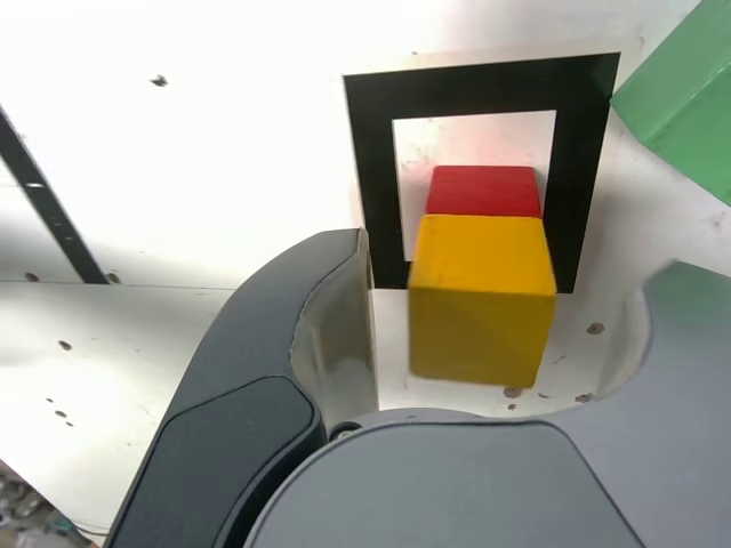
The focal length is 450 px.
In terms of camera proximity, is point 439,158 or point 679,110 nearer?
point 679,110

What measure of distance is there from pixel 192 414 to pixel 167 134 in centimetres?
17.0

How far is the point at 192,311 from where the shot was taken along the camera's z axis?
0.277 meters

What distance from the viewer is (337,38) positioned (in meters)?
0.164

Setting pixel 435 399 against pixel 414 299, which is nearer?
pixel 414 299

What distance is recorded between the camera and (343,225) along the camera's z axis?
0.215 metres

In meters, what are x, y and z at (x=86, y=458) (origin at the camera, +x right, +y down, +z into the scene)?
(-0.287, 0.191, 0.459)

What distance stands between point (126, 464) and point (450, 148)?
45.2cm

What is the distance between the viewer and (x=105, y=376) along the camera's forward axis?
1.144 feet

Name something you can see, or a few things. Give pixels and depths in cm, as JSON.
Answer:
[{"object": "green cube", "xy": [679, 103], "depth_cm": 12.1}, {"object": "red cube", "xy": [483, 190], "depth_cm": 16.7}, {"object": "narrow black strip", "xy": [40, 199], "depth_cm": 24.4}, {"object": "yellow cube", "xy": [479, 296], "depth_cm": 12.2}]

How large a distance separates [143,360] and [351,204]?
0.215 metres

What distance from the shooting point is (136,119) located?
0.662ft

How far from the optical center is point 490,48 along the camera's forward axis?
15.6cm

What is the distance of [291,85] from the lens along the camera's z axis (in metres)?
0.178

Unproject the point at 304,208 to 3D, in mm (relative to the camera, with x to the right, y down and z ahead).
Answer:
(-28, -32, 214)

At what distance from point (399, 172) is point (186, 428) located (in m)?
0.147

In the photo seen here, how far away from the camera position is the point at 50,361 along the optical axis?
0.351 meters

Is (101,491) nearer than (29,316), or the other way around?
(29,316)
